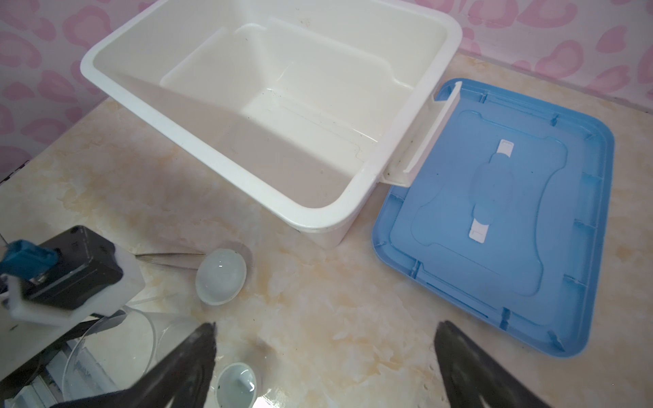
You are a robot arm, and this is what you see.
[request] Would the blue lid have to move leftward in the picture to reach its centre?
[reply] Yes.
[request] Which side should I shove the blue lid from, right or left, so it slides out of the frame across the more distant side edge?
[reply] Right.
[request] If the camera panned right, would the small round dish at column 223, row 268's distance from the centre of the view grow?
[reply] Yes.
